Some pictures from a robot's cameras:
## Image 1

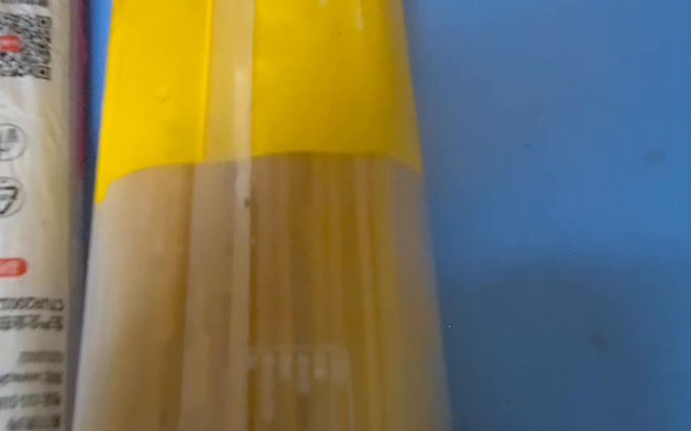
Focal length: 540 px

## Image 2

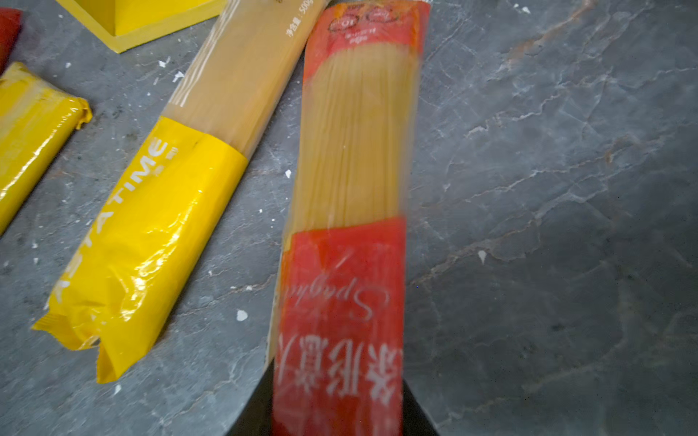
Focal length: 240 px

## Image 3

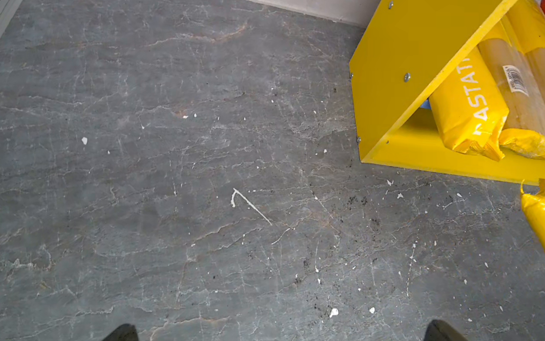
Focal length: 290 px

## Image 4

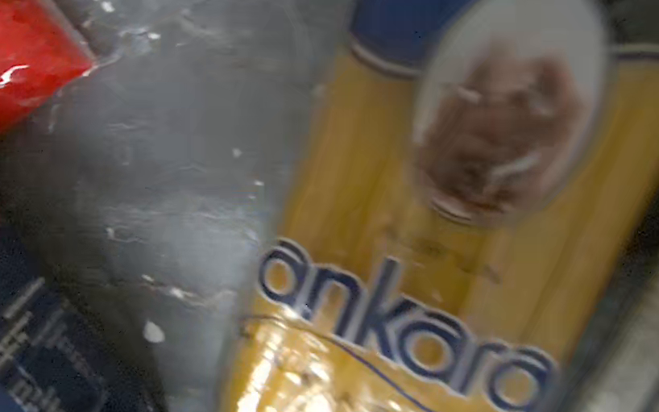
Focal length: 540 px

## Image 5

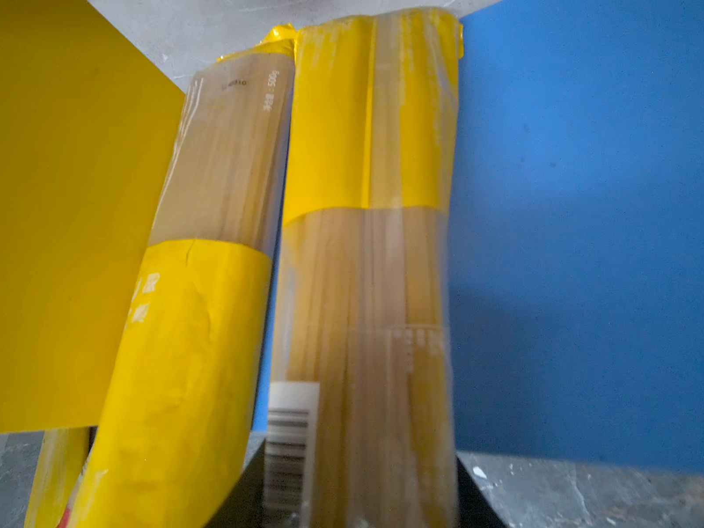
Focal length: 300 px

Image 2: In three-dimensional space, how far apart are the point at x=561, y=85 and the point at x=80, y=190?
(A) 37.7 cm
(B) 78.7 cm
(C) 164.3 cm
A
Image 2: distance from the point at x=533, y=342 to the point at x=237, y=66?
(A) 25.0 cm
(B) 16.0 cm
A
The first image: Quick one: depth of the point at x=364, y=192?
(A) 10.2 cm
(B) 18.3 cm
A
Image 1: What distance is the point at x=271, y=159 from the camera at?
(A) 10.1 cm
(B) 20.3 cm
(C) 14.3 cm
A
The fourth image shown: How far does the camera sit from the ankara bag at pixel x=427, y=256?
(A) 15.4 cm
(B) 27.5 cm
A
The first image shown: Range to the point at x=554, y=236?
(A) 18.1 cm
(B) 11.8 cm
B
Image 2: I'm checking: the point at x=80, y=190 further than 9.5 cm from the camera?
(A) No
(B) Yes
B
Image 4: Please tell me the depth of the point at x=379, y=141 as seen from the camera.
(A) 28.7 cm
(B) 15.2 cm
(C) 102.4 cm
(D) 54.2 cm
B
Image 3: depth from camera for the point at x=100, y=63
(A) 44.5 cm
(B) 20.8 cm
A
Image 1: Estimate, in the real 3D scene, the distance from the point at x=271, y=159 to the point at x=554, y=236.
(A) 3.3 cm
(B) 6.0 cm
B
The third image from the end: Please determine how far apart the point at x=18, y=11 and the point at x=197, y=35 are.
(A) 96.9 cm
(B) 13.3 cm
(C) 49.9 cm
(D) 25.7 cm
D
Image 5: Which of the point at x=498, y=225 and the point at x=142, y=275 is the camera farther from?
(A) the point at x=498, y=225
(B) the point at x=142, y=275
B
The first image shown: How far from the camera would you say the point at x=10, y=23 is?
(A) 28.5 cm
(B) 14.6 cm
B
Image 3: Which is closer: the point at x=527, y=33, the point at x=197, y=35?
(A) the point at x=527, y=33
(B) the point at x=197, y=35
A
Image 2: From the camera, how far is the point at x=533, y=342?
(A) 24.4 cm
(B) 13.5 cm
B
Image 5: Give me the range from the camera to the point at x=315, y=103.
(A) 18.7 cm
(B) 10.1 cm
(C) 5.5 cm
B
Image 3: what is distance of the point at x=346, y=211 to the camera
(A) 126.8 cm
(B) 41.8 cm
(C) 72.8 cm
B
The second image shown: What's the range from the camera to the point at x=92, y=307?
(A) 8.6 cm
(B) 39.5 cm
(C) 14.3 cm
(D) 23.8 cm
C
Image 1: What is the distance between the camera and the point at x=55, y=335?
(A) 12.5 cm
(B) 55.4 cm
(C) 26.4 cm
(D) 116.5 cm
A
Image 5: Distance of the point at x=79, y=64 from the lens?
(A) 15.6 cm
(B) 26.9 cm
A
